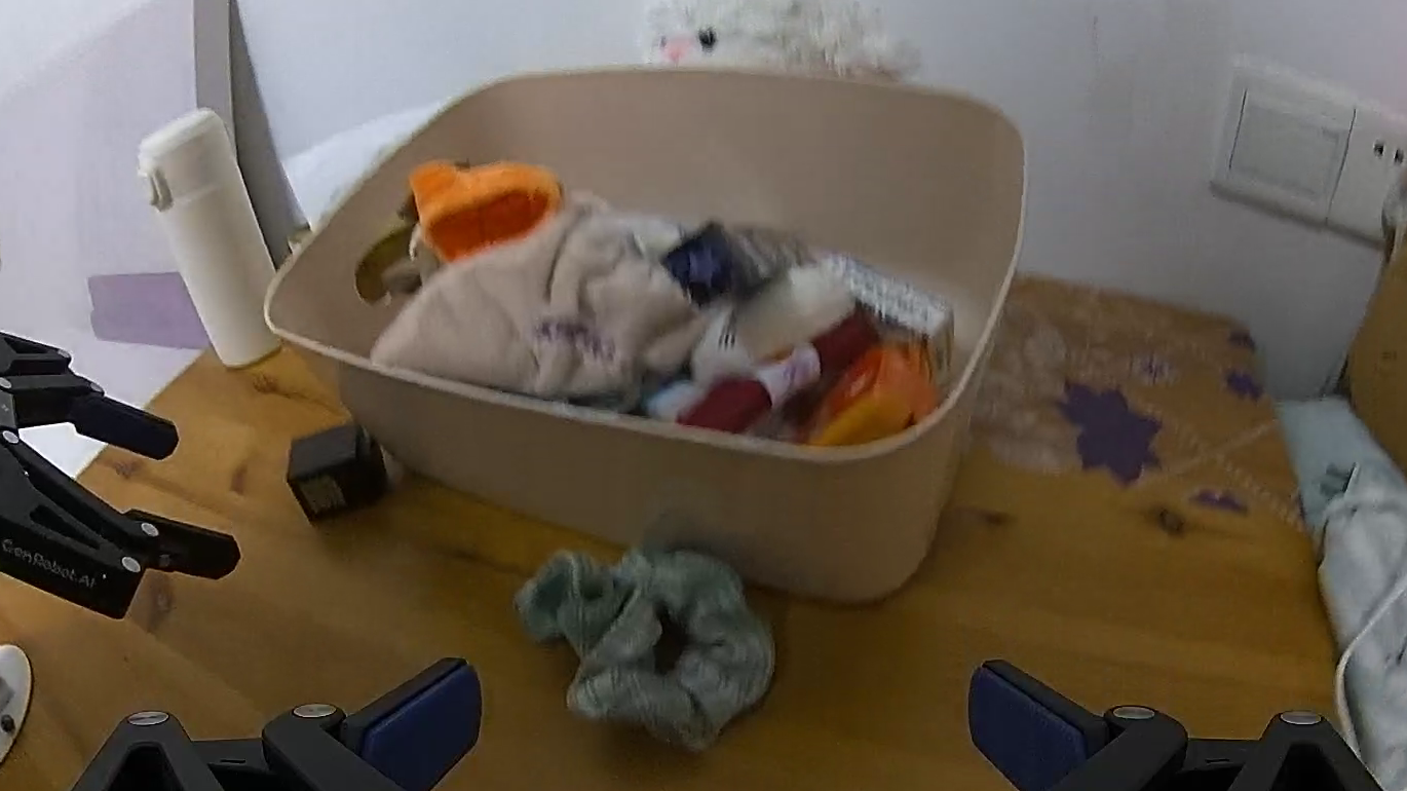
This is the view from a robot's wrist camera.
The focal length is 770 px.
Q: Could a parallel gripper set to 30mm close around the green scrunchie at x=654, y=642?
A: No
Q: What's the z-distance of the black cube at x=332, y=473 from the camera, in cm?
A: 32.9cm
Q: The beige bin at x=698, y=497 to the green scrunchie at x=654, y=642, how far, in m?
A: 0.048m
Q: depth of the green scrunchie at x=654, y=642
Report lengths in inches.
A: 9.5in
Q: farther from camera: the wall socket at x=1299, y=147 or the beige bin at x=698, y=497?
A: The wall socket
